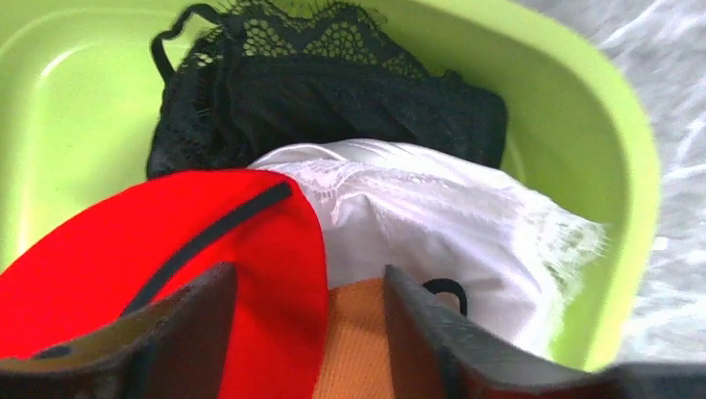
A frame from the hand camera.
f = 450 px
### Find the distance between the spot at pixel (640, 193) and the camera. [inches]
5.5 in

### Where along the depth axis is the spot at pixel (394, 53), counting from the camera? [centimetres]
15.5 cm

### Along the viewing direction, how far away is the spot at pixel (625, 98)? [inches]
5.2 in

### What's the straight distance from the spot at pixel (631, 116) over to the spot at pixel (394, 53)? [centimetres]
7.4 cm

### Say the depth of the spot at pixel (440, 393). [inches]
3.3 in

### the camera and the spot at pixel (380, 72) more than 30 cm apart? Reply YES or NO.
NO

